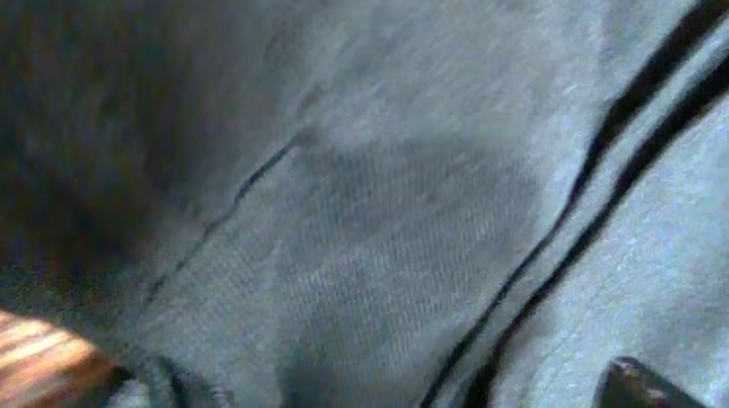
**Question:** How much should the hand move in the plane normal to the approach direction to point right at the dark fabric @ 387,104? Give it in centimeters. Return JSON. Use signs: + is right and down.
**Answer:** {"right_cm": 0.0, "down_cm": -4.0}

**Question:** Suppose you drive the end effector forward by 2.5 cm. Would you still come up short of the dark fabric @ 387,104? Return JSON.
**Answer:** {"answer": false}

